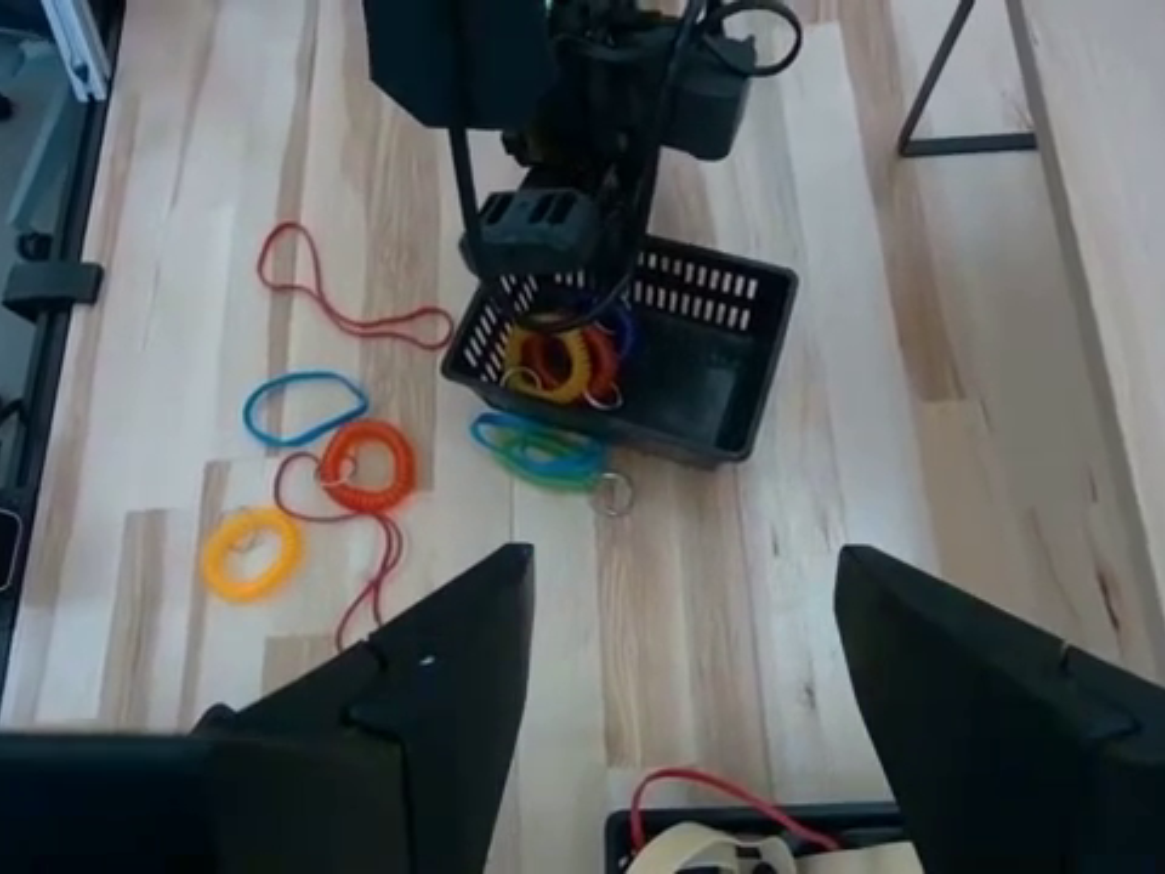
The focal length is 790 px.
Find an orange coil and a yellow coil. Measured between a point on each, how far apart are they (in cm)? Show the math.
Orange coil: pixel (360, 433), depth: about 44.2 cm
Yellow coil: pixel (566, 396), depth: about 42.0 cm
Difference in the image plane: about 11.9 cm
Depth difference = 44.2 - 42.0 = 2.2 cm
Straight-line distance = sqrt(difference in the image plane^2 + depth difference^2) = sqrt(11.9^2 + 2.2^2) = 12.1 cm
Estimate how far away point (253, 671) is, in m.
0.407
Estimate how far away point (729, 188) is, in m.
0.480
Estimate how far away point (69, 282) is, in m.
0.479
